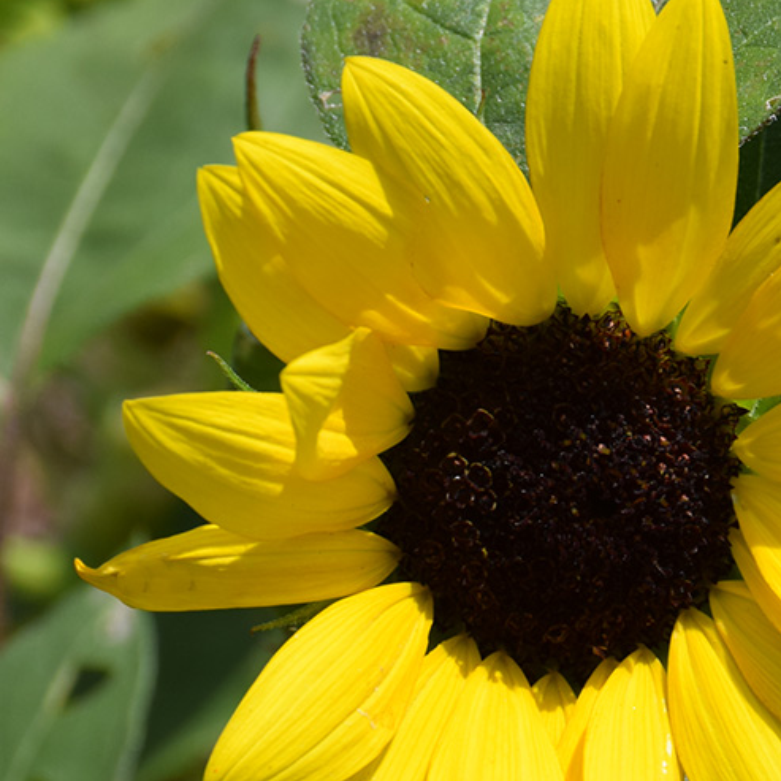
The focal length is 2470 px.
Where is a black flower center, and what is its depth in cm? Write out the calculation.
Location: (566, 491)
Endpoints: (477, 643), (655, 339)
Apparent size = √((655 − 477)² + (643 − 339)²) = 352 px
Actual size ≈ 3.4 cm
Distance from the camera = focal length × actual size / apparent size = 2470 × 3.4 / 352 = 23.9 cm
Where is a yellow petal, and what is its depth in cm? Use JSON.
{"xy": [582, 111], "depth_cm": 21.8}
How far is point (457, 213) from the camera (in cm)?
22.0
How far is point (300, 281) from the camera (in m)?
0.22
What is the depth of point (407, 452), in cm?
23.5
